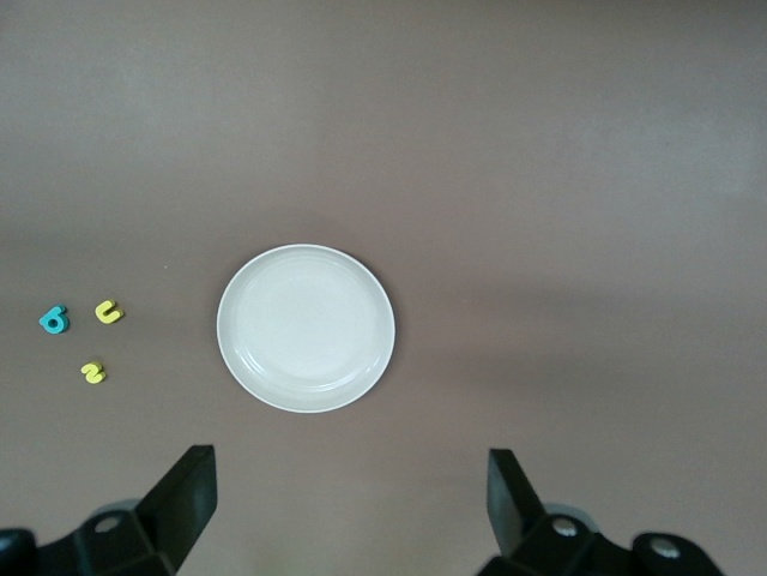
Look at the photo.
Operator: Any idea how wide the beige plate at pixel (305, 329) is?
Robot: about 20.0 cm
